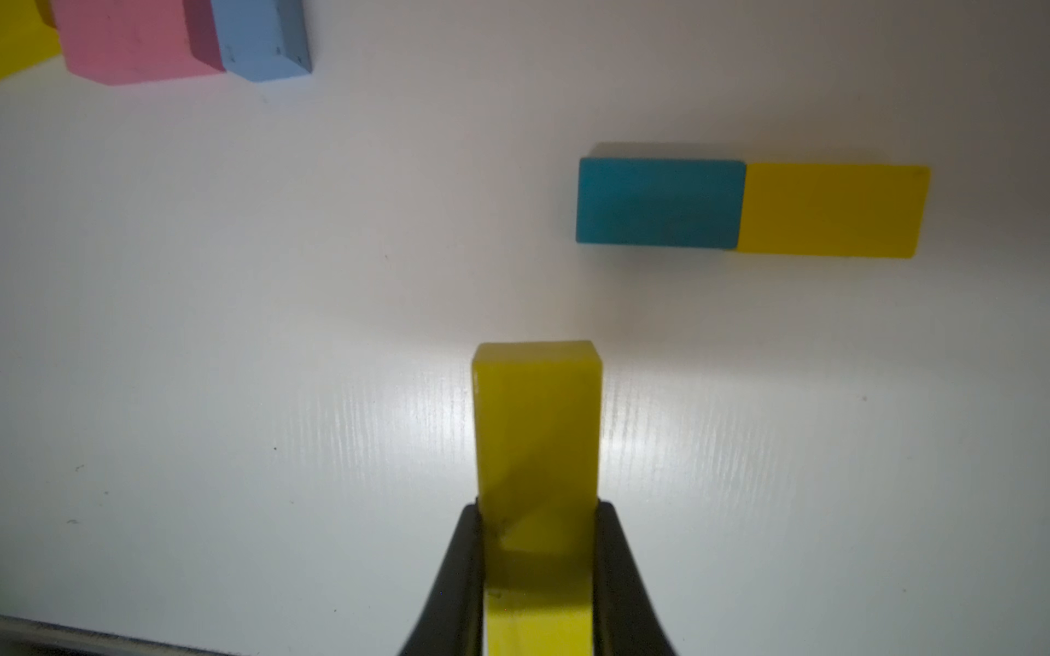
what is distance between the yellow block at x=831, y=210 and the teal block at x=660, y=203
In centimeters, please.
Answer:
6.1 cm
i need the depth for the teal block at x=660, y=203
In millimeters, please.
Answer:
139 mm
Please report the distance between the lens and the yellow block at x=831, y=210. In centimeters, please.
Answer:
13.4 cm
